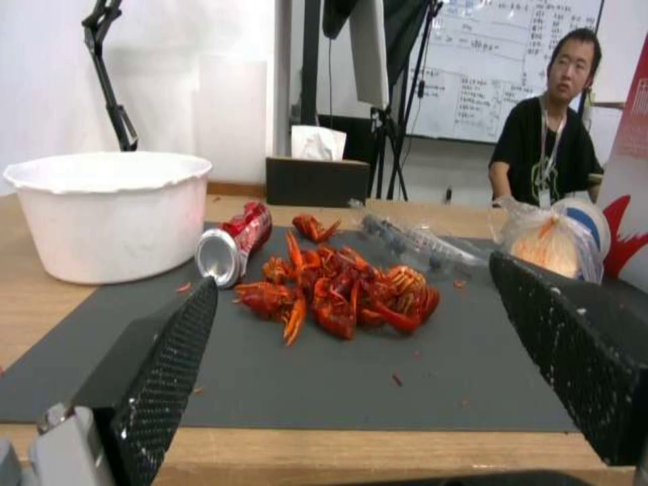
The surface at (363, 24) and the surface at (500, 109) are 1.69 m apart.
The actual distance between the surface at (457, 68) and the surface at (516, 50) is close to 0.46 m.
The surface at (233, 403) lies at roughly 0.25 m from the camera.
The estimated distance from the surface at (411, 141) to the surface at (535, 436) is 2.66 m.
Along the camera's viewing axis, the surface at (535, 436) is 0.24 m out.
